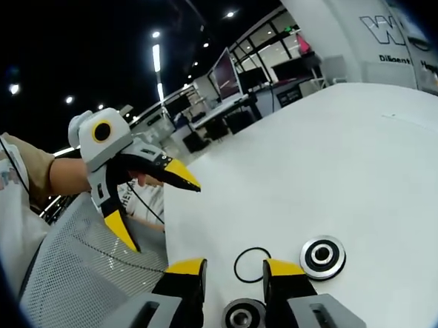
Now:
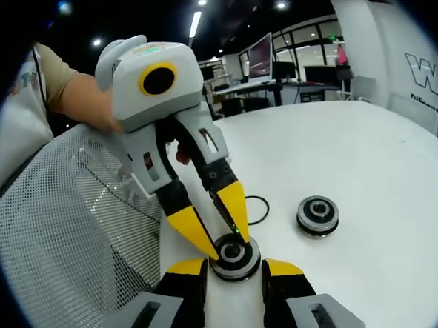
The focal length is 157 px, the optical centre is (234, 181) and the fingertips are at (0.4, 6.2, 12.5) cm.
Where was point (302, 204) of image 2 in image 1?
[303, 254]
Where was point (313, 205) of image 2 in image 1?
[315, 251]
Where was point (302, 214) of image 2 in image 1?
[306, 266]
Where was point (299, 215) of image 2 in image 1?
[302, 266]
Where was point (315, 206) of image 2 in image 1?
[317, 252]
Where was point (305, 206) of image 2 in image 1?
[307, 256]
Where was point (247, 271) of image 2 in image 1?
out of view
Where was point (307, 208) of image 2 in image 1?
[309, 257]
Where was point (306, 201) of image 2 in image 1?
[306, 248]
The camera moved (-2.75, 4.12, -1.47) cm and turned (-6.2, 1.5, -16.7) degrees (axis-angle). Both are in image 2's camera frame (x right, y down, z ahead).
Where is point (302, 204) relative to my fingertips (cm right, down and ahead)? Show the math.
Match in image 1: (303, 254)
Lens distortion: too large to triangulate
Depth ≈ 14.0 cm
Right of the camera ≈ 6.5 cm
Down from the camera ≈ 2.2 cm
Offset = (right, down, depth) − fingertips = (6.5, 2.2, 14.0) − (0.4, 6.2, 12.5) = (6.1, -4.0, 1.5) cm
Would closing now pinch that exact spot? no
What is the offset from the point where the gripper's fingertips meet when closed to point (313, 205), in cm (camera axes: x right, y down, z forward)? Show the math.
Match in image 1: (315, 251)
Lens distortion: too large to triangulate
Depth ≈ 13.3 cm
Right of the camera ≈ 7.5 cm
Down from the camera ≈ 2.2 cm
Offset = (right, down, depth) − fingertips = (7.5, 2.2, 13.3) − (0.4, 6.2, 12.5) = (7.1, -4.0, 0.8) cm
Would closing now pinch that exact spot? no
